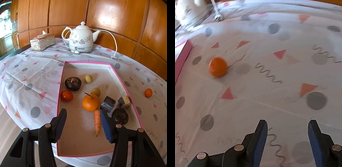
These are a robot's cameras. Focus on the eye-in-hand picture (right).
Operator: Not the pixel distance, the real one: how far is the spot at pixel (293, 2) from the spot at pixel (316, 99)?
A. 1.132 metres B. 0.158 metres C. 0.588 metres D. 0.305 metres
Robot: D
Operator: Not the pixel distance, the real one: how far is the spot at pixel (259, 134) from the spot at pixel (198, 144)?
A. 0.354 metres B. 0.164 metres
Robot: B
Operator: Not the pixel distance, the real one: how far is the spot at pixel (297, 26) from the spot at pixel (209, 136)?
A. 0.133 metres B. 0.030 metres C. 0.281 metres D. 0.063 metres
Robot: C
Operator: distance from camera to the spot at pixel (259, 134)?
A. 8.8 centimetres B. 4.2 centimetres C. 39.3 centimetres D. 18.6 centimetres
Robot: A
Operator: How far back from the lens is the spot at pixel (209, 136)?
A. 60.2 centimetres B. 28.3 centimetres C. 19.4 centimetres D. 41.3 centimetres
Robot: C
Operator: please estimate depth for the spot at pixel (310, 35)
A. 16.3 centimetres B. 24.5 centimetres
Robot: B
